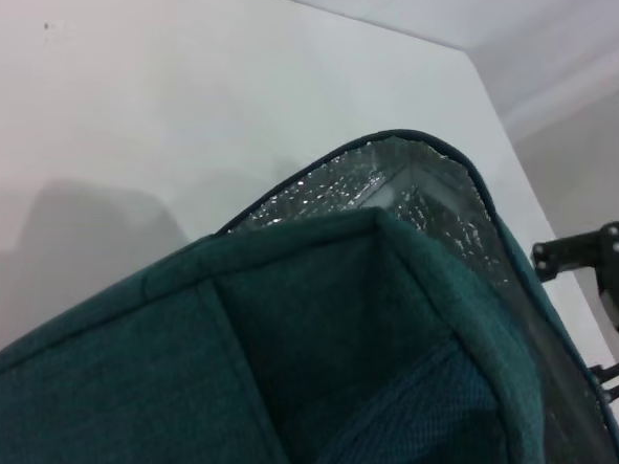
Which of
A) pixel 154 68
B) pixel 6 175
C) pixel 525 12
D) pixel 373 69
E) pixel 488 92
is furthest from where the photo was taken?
pixel 488 92

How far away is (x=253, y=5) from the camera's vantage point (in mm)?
513

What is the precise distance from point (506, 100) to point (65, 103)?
3.184ft

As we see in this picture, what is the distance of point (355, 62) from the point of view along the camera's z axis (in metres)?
0.606

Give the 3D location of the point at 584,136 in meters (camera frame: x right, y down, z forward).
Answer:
(0.658, -0.228, 1.550)

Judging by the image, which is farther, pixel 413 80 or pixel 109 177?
pixel 413 80

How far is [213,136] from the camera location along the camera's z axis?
0.419 metres

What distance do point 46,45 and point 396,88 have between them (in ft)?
1.252

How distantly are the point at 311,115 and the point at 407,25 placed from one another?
9.70 inches

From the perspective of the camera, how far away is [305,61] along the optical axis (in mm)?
539

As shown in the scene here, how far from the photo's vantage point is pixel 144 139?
0.373 m

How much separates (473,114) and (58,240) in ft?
1.930

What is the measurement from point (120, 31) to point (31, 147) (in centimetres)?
11.3

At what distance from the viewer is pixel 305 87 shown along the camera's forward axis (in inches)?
20.67

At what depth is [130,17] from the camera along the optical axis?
0.405m

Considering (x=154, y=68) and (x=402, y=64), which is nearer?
(x=154, y=68)

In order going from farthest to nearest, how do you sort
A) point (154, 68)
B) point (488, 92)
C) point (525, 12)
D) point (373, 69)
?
point (488, 92) > point (525, 12) > point (373, 69) > point (154, 68)

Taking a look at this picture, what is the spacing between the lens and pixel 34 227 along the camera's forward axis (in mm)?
300

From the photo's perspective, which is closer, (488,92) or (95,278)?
(95,278)

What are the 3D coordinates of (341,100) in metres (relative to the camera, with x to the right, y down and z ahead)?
(0.028, -0.116, 0.563)

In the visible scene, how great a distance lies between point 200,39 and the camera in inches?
17.63

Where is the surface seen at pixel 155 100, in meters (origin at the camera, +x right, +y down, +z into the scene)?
(-0.094, -0.081, 0.393)

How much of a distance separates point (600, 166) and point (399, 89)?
1082mm
